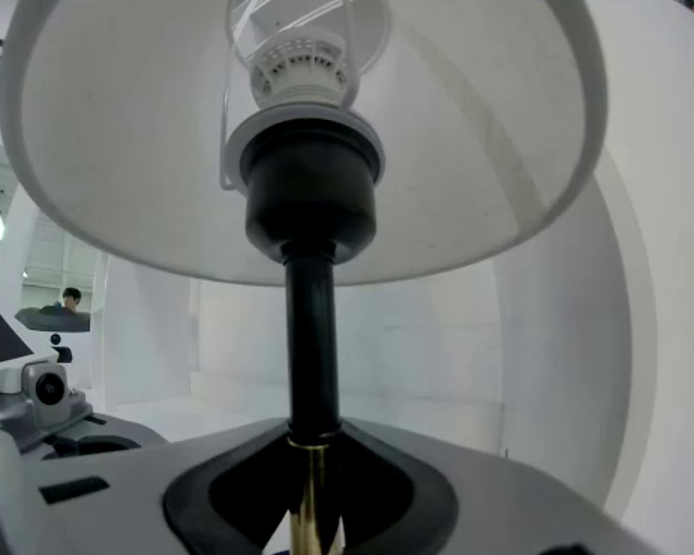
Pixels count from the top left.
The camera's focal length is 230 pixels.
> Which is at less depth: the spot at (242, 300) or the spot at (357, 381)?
spot at (357, 381)
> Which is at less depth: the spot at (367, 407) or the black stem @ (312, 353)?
black stem @ (312, 353)
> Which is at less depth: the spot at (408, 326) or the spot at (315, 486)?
spot at (315, 486)
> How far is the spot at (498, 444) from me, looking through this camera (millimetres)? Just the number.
221
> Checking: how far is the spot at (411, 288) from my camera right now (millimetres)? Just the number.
343
